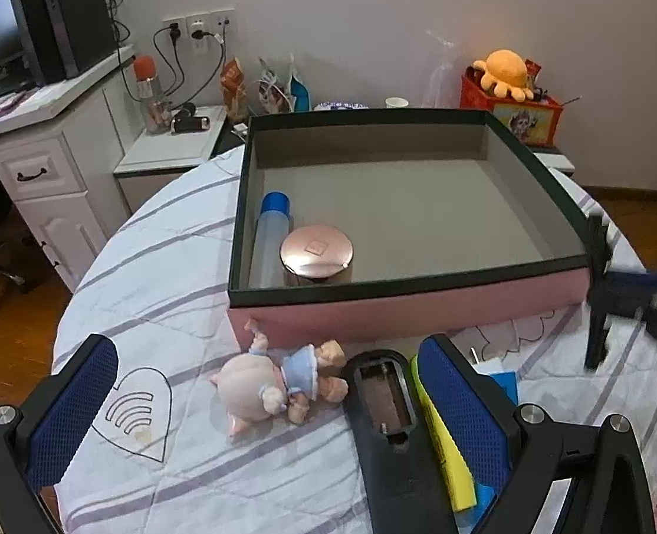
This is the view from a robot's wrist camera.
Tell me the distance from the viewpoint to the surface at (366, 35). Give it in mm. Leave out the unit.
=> 1008
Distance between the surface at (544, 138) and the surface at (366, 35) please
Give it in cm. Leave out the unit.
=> 70.4
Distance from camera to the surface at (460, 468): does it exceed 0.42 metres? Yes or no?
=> No.
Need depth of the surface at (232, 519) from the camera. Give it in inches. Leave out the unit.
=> 6.3
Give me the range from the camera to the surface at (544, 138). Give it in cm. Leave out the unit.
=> 105.5
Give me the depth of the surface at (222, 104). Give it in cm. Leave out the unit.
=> 114.1
